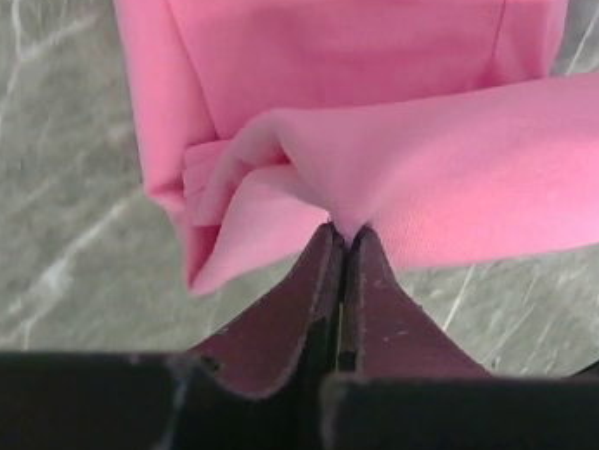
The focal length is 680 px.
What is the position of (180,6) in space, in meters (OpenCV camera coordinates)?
(-0.044, -0.082, 0.252)

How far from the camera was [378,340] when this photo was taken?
0.09 m

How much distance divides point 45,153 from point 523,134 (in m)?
0.17

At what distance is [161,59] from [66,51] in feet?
0.11

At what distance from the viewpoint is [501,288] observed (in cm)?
46.6

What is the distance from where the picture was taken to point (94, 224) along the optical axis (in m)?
0.29

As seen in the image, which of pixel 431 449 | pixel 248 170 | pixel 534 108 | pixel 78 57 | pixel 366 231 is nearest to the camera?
pixel 431 449

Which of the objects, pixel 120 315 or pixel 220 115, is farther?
pixel 120 315

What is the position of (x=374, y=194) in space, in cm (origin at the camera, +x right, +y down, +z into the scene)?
(1.8, -0.7, 15.8)

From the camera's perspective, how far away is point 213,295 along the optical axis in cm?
33.7

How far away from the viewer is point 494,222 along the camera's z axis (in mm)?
176

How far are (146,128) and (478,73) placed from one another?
16.1cm

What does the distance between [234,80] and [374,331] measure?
0.661 feet

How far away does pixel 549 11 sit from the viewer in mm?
327

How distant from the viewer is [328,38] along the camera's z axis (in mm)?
280

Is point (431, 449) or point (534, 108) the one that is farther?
point (534, 108)

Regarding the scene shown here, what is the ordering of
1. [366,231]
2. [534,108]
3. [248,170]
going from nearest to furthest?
[366,231] < [534,108] < [248,170]

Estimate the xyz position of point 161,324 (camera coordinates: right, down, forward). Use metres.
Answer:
(-0.063, 0.046, 0.331)

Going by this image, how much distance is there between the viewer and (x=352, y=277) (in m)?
0.11

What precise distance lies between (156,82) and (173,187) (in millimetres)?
46

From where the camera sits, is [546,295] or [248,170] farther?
[546,295]

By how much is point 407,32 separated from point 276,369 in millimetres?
247

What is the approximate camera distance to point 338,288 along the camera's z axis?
111mm
